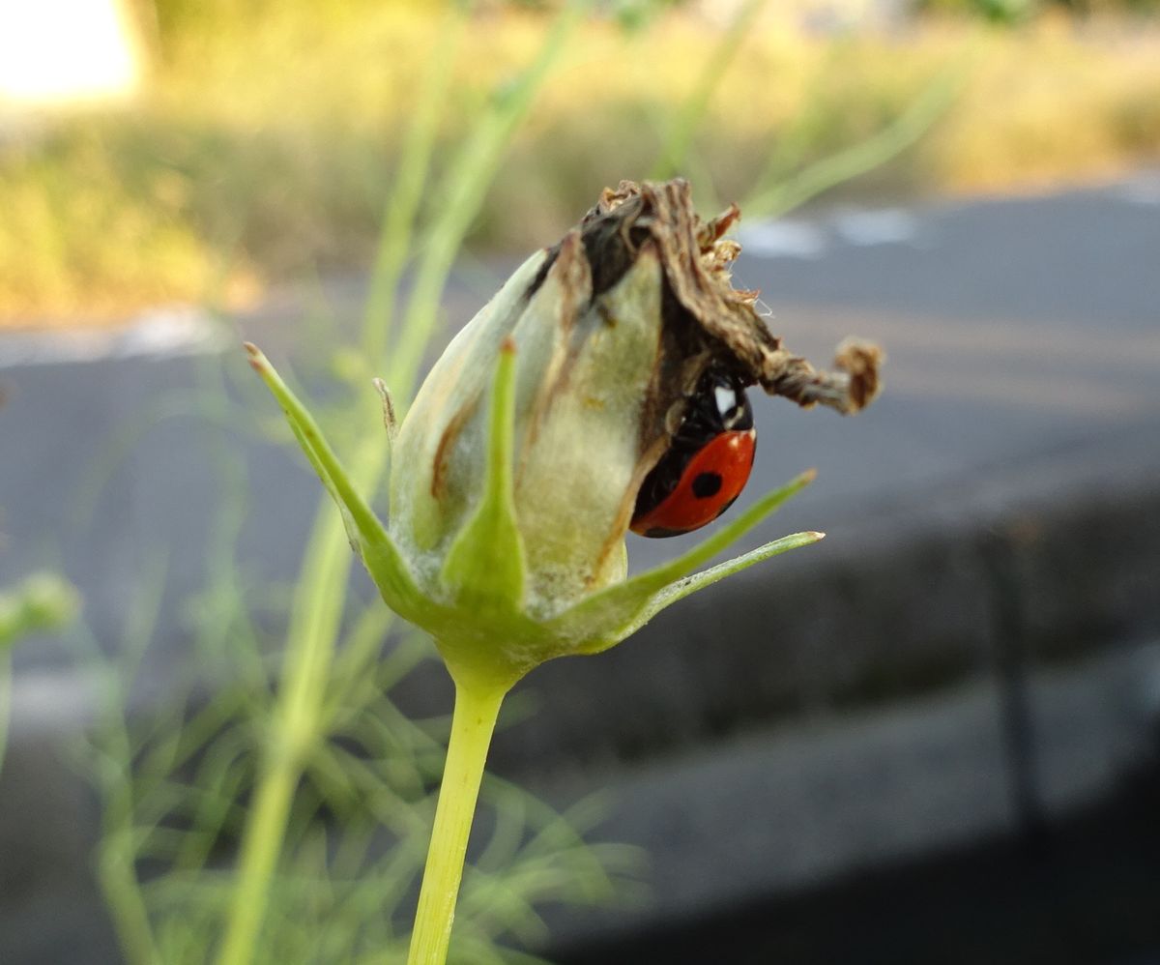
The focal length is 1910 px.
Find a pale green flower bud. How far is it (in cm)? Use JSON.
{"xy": [567, 436], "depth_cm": 6.8}
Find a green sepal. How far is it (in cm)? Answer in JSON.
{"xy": [344, 498], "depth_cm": 6.8}
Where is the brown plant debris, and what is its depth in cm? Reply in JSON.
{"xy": [714, 296], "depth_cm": 7.2}
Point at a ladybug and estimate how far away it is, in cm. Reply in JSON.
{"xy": [700, 460], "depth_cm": 7.4}
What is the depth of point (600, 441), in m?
0.07
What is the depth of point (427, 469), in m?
0.07
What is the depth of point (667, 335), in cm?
7.1
